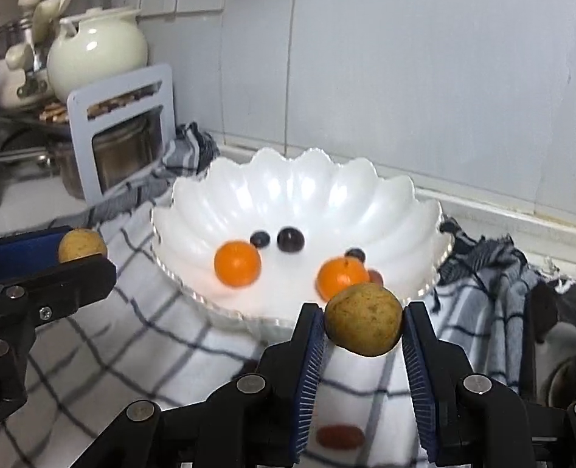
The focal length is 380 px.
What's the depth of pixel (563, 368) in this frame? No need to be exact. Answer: 24 cm
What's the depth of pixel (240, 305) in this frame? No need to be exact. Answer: 33 cm
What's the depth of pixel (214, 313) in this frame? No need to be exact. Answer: 26 cm
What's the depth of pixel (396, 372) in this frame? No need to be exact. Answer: 27 cm
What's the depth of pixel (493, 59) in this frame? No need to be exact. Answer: 33 cm
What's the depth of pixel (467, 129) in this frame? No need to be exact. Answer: 38 cm
